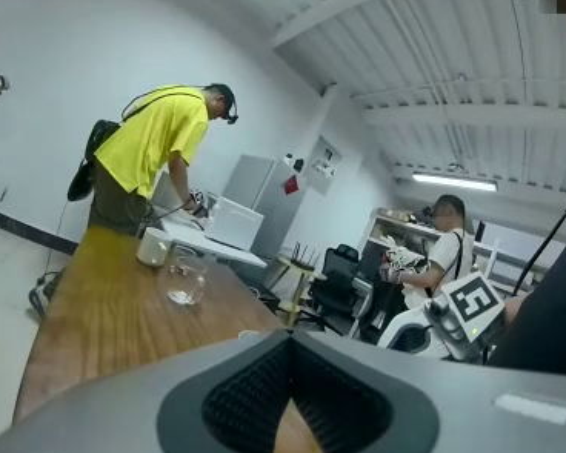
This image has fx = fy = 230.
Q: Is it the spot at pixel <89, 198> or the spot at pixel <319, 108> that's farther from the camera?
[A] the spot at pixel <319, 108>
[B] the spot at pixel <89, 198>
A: [A] the spot at pixel <319, 108>
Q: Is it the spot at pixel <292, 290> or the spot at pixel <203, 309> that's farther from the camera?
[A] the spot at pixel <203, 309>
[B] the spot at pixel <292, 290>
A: [B] the spot at pixel <292, 290>
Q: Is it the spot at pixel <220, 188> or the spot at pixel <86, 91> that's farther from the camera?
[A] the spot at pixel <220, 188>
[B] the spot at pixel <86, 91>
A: [A] the spot at pixel <220, 188>
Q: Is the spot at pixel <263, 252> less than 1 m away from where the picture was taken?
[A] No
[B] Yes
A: [A] No
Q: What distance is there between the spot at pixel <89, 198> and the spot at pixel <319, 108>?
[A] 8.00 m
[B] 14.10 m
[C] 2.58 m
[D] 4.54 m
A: [C] 2.58 m
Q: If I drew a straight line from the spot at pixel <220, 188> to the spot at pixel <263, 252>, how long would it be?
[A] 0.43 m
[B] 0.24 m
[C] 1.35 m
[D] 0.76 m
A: [D] 0.76 m
